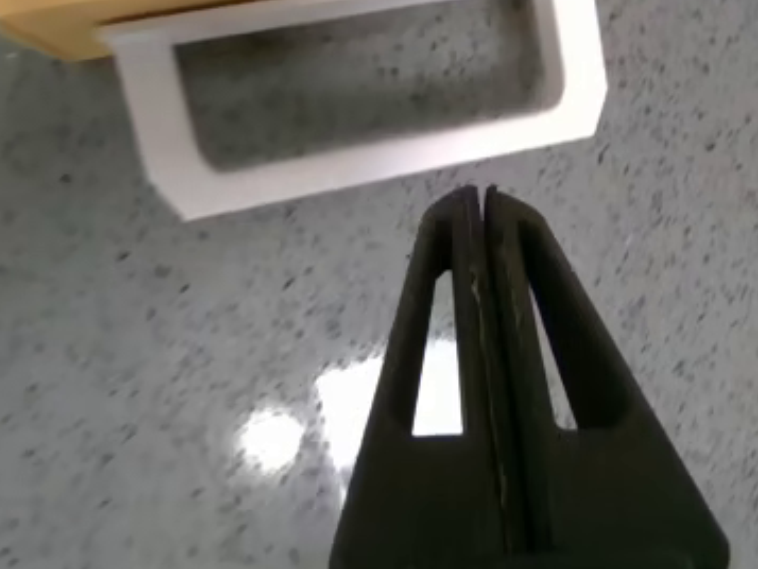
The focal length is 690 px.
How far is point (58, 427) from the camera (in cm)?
23.9
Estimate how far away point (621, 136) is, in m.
0.274
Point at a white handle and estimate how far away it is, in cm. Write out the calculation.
Pixel: (207, 192)
Edges: (135, 124), (600, 47)
Size in pixels = √((600 − 135)² + (124 − 47)²) = 471 px
Actual size ≈ 14.4 cm
Depth = focal length × actual size ÷ size in pixels = 690 × 14.4 ÷ 471 = 21.1 cm
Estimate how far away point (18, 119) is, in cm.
22.4
